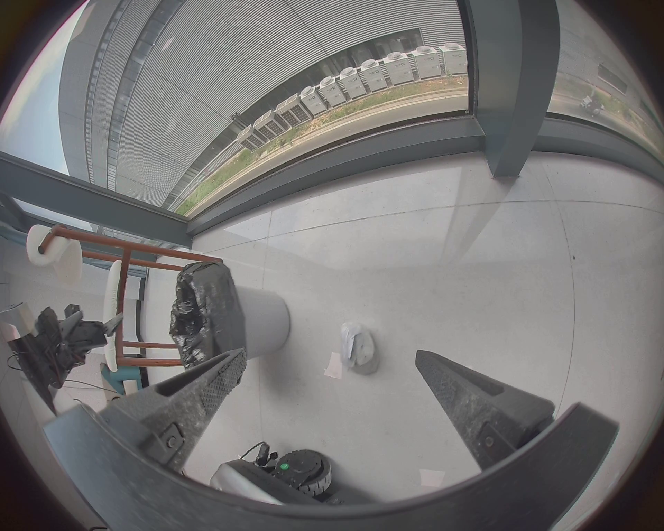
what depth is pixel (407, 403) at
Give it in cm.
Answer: 26.1 centimeters
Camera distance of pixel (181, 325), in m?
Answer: 0.321 meters
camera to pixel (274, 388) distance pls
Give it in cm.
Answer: 41.7 centimeters
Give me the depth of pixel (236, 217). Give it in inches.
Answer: 26.2 inches
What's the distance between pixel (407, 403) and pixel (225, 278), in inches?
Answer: 15.6 inches
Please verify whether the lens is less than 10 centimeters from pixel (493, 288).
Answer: no
